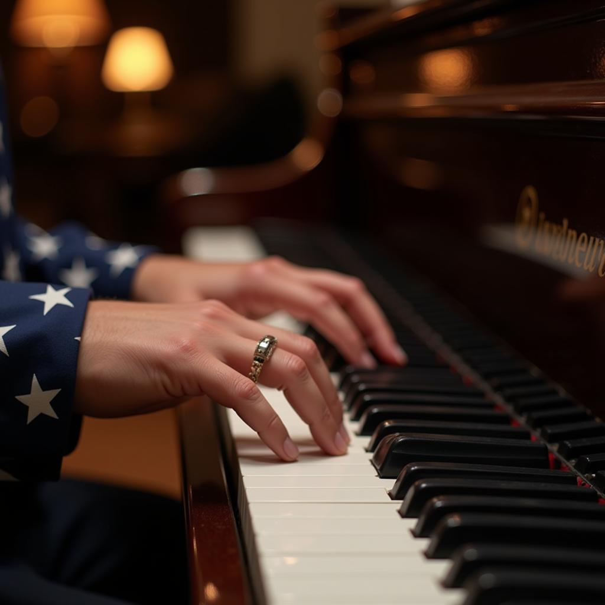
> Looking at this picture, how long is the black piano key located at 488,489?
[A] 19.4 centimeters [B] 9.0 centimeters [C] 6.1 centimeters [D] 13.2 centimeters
[B]
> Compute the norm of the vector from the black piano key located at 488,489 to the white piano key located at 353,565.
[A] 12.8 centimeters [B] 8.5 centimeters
[B]
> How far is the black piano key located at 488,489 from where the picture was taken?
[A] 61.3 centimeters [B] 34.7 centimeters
[A]
